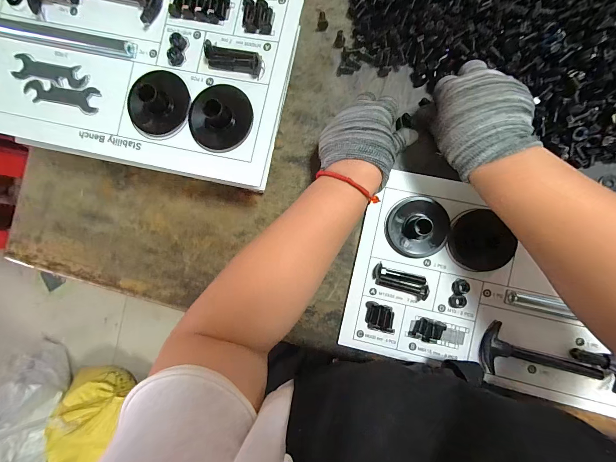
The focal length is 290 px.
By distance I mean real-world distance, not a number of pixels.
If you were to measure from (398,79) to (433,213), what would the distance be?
17.5 centimetres

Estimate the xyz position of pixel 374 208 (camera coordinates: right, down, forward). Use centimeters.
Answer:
(8.3, -2.8, 35.8)

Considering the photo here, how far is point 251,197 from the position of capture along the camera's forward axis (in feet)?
1.26

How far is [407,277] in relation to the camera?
13.65 inches

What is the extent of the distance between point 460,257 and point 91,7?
51.7 cm

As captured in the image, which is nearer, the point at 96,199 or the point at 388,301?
the point at 388,301

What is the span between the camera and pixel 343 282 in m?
0.36

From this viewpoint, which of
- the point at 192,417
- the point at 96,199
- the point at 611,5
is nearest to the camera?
the point at 192,417

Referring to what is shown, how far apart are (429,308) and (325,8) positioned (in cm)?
40.5

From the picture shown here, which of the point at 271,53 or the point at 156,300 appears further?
the point at 156,300

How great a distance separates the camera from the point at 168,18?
0.32 m

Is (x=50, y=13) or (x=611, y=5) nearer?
(x=611, y=5)

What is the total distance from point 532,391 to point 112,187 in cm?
58.9

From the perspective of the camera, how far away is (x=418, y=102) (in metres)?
0.36

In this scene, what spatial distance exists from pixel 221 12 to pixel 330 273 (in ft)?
1.07

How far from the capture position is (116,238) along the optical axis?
40.6cm

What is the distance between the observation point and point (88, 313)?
116.7 cm

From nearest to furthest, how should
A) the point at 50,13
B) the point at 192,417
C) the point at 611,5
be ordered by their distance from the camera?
the point at 192,417
the point at 611,5
the point at 50,13

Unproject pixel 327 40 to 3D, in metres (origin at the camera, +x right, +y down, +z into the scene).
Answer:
(0.025, -0.250, 0.377)

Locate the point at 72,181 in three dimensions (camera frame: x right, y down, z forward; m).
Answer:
(-0.341, -0.072, 0.416)

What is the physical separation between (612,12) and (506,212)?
21.3 cm

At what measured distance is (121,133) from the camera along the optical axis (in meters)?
0.33

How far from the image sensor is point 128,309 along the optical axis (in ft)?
3.92
